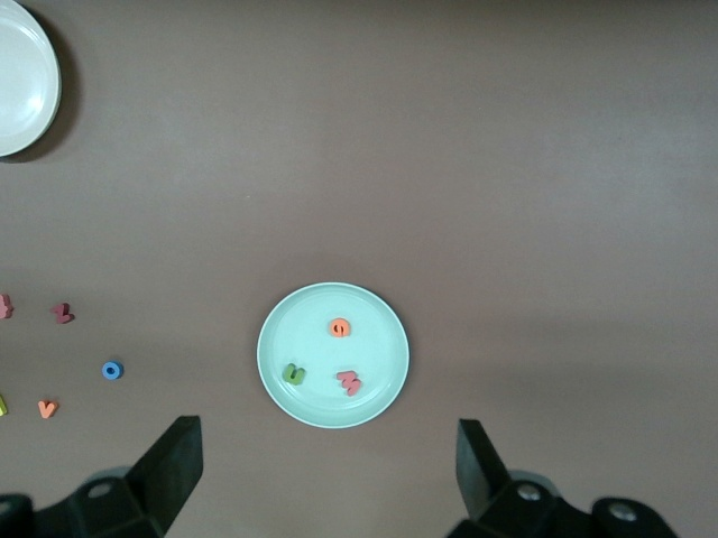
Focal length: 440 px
Along where the gripper points, the separation between its tips and the round blue plate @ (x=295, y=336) is forty-one centimetres.
